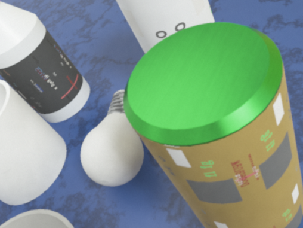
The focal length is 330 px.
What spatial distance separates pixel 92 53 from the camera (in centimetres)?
40.4

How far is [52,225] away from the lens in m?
0.245

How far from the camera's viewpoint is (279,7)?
321 mm

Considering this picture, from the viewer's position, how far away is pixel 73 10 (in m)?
0.505

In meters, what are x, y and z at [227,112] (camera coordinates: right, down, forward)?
(0.025, -0.001, 0.112)

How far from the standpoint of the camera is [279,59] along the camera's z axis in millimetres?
121

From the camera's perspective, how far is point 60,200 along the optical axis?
0.278 meters

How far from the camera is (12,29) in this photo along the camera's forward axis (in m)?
0.275

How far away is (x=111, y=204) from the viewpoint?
256 mm

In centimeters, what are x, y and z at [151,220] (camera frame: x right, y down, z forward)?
(0.0, 7.5, 23.5)

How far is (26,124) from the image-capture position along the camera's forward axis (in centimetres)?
26.6

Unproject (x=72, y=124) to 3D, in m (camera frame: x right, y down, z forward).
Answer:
(-0.081, 0.010, 0.334)
